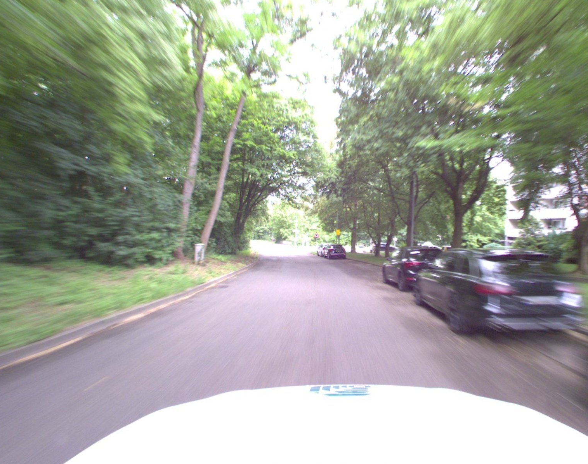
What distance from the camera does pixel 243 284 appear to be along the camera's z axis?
14.8m

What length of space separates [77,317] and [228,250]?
21.6 metres

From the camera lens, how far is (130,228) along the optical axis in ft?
45.9

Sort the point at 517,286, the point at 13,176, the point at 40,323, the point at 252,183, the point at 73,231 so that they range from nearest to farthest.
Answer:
the point at 517,286, the point at 40,323, the point at 13,176, the point at 73,231, the point at 252,183

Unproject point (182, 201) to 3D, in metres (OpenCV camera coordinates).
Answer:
(-5.30, -1.45, 19.30)

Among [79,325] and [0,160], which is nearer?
[79,325]

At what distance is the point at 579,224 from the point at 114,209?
881 inches

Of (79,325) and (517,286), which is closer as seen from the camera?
(517,286)

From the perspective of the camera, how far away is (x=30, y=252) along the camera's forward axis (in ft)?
42.7

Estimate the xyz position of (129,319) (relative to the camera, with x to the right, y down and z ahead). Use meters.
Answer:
(-3.35, 1.82, 8.24)

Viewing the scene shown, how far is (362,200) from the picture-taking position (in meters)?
39.8

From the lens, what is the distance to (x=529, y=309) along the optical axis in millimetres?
5173

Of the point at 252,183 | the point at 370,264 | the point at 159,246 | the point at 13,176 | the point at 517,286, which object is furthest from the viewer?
the point at 252,183

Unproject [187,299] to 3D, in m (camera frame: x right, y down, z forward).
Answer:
(-3.00, 1.94, 11.34)

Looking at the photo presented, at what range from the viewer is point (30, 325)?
6691mm

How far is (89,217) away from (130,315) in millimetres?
9271

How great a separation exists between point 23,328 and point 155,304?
3.37 metres

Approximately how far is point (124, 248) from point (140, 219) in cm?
116

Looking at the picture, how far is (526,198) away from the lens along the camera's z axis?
25927mm

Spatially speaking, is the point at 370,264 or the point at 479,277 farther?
the point at 370,264

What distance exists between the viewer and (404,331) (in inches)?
249

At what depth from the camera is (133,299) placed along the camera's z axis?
31.4 ft

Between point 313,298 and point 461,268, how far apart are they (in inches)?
177
